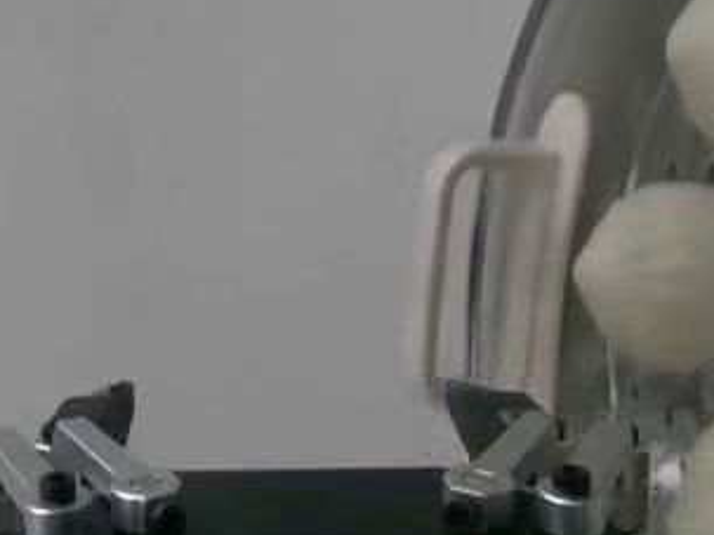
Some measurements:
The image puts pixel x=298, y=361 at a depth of 57 centimeters.
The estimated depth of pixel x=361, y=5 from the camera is 55 centimeters.
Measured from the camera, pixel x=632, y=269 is 32 centimeters away.
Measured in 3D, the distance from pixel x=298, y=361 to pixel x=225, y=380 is 5 centimeters.
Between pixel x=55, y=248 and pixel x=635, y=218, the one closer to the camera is pixel x=635, y=218.
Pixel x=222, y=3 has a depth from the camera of 54 centimeters.
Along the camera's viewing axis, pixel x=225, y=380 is 56 centimeters out.
